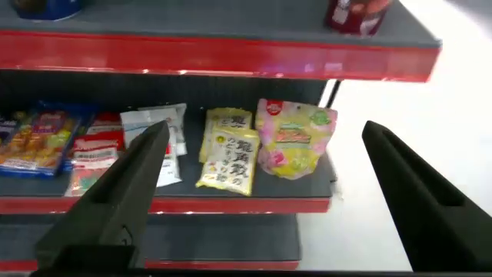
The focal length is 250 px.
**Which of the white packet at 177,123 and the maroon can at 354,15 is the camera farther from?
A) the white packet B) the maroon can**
A

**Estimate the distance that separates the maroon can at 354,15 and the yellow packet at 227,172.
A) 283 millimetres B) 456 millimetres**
B

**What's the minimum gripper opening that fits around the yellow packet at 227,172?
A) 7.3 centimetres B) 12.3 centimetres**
B

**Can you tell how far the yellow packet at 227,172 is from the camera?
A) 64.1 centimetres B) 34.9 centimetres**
A

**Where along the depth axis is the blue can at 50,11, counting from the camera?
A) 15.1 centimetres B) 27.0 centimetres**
B

